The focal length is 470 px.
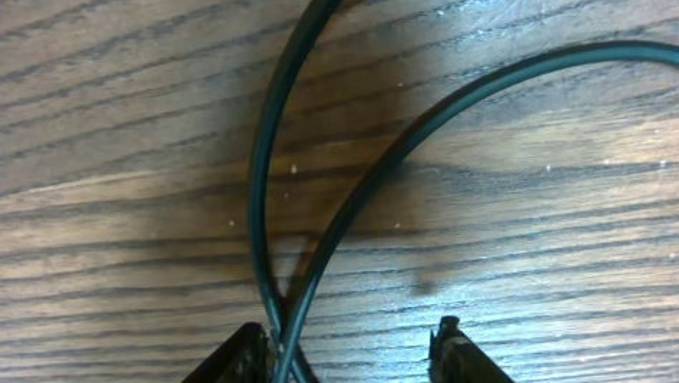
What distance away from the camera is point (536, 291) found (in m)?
0.11

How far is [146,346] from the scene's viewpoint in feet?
0.39

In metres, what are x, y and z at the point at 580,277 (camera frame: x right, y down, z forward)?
(0.056, 0.020, 0.105)

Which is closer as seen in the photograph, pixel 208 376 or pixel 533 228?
pixel 208 376

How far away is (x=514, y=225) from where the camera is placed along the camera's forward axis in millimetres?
103

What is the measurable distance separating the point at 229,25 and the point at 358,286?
6.4cm

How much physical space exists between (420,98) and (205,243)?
0.06 meters

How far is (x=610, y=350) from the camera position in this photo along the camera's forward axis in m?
0.11

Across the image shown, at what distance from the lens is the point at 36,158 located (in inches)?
4.17

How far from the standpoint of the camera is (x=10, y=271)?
11.5 centimetres

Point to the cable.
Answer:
[620,48]

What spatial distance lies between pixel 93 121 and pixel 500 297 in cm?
10.0

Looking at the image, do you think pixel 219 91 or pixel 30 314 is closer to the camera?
pixel 219 91

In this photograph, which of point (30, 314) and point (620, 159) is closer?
point (620, 159)

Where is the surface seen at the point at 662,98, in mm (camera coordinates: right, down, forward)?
(66, -19, 92)

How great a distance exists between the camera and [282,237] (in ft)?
0.35

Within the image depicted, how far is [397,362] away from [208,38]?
8.7 cm

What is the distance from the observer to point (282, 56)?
9.5cm
